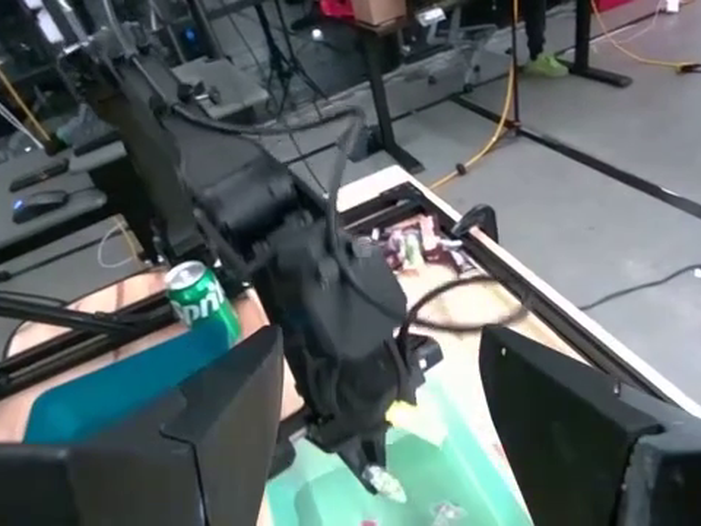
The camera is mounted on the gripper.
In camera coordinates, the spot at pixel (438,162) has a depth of 265 centimeters.
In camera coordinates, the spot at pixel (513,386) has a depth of 9 centimeters.
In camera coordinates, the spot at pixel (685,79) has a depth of 268 centimeters.
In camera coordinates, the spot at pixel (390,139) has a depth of 281 centimeters.
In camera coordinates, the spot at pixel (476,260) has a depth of 67 centimeters.
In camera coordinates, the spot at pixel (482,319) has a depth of 59 centimeters.
